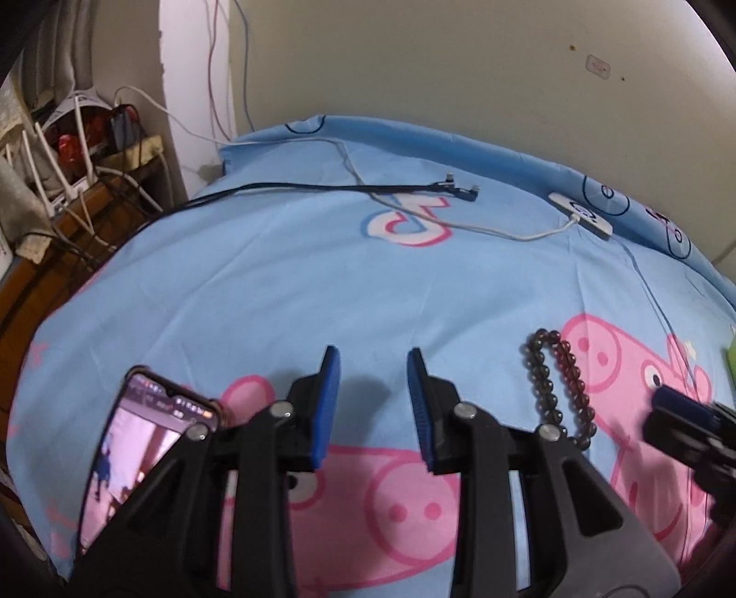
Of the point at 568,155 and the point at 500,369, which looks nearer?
the point at 500,369

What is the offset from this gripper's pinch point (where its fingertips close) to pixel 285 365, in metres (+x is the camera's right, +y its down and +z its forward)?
(-0.044, 0.003, 0.007)

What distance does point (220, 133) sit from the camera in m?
0.394

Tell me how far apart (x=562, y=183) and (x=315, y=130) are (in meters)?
0.357

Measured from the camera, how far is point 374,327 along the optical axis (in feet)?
0.517

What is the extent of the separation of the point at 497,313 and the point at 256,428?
15.2 cm

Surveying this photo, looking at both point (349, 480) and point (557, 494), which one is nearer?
point (557, 494)

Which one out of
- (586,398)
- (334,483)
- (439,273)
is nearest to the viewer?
(334,483)

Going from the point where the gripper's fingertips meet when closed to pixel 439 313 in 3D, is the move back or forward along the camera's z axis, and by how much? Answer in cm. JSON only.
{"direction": "forward", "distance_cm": 3.7}

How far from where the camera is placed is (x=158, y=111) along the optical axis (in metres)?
0.280

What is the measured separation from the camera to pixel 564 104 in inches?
9.30

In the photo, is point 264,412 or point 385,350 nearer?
point 264,412

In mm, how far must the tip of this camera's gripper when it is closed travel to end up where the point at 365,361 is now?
12

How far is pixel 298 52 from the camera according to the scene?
0.306 m

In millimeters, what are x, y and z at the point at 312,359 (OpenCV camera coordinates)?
(-31, 35, 141)

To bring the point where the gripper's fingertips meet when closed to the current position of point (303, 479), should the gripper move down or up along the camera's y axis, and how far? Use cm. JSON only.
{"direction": "down", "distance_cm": 4.5}

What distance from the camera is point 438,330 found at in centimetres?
15.7

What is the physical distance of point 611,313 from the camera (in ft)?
0.560

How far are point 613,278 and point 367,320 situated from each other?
0.802 feet

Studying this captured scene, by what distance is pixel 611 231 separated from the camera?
0.840 feet

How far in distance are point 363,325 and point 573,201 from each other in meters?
0.330

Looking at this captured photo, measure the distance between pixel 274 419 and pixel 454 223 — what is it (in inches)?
8.54

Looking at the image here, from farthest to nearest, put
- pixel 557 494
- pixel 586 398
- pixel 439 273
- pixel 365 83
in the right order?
pixel 365 83 → pixel 439 273 → pixel 586 398 → pixel 557 494

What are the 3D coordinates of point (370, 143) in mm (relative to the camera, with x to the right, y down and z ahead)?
(-1, -206, 356)

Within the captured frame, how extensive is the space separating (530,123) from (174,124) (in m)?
0.517

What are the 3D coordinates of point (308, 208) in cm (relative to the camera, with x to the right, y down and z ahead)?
(-5.6, -7.5, 24.3)

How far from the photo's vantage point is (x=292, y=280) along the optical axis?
0.180 metres
